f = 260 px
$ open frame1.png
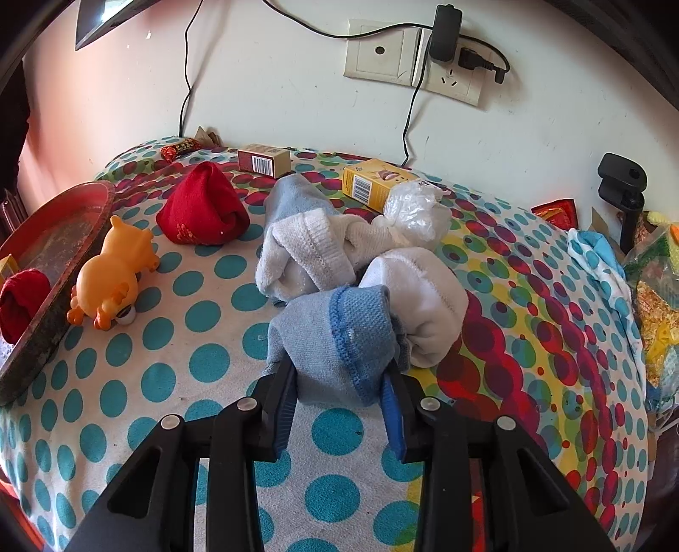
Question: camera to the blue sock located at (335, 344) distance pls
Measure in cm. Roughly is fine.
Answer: 9 cm

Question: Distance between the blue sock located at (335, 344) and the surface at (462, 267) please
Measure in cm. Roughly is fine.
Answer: 15 cm

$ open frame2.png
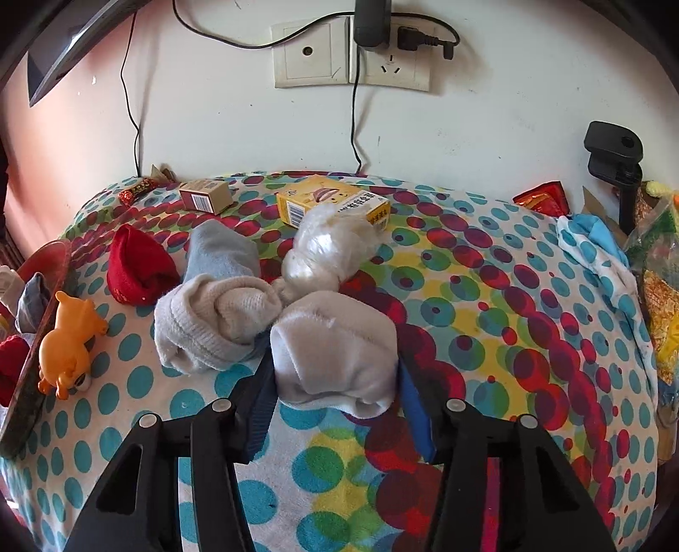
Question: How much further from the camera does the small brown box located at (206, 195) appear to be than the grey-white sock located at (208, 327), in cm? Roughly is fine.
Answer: 13 cm

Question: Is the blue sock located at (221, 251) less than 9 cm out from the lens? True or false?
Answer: false

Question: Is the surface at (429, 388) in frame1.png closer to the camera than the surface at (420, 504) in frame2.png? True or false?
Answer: false

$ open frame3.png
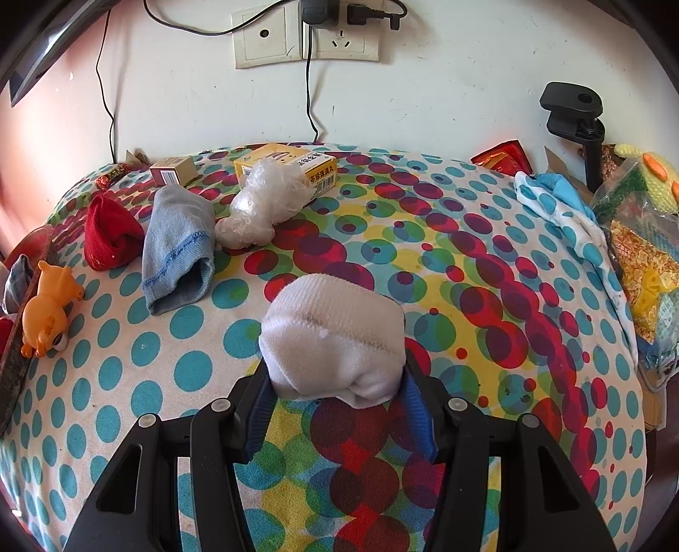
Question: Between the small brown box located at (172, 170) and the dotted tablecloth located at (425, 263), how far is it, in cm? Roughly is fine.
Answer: 27 cm

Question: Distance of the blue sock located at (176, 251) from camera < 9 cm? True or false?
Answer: false

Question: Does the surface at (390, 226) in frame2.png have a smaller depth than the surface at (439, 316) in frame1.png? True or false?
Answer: false

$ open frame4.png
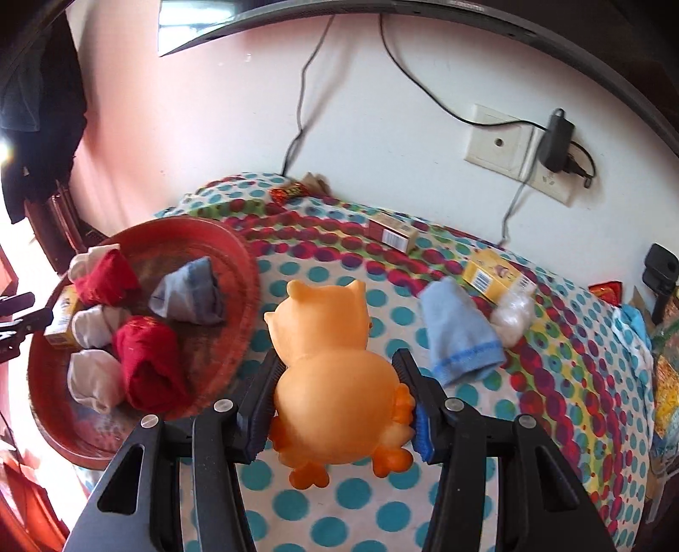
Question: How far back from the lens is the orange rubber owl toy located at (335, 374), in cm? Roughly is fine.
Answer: 8 cm

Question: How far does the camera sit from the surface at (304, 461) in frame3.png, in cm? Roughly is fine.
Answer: 10 cm

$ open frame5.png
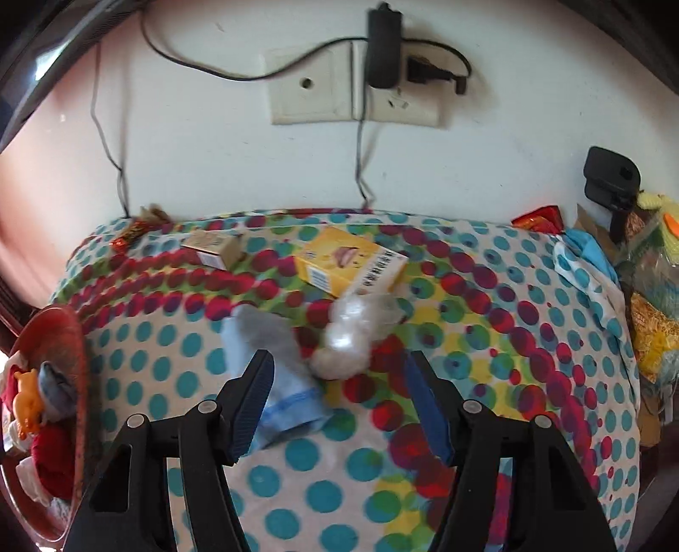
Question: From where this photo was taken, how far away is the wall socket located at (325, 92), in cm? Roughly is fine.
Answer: 19 cm

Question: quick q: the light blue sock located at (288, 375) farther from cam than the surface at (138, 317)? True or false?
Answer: false

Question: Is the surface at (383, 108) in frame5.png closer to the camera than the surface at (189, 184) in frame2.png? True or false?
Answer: true

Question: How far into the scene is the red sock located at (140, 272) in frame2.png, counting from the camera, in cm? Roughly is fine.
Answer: 14 cm

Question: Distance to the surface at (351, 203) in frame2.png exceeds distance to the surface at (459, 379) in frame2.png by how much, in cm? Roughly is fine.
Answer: 7 cm

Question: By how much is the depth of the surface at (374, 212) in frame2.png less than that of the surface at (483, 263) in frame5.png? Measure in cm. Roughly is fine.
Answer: 6 cm

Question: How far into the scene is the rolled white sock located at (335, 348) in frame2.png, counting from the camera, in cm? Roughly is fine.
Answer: 9 cm

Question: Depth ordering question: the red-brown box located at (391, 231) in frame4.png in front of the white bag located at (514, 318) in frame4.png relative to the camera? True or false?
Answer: false

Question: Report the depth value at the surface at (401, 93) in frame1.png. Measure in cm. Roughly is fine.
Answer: 25 cm

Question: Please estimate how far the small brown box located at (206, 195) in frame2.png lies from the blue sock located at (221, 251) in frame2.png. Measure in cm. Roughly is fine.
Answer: 13 cm

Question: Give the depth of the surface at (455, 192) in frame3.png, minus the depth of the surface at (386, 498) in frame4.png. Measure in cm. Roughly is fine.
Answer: 9 cm

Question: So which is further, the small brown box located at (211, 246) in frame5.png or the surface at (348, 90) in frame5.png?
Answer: the small brown box located at (211, 246) in frame5.png

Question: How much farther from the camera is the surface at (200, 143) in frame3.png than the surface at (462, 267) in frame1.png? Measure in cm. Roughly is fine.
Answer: 10 cm

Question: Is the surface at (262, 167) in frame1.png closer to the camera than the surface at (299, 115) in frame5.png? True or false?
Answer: false

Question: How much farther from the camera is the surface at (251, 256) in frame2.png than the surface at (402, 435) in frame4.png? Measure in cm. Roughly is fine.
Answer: 9 cm

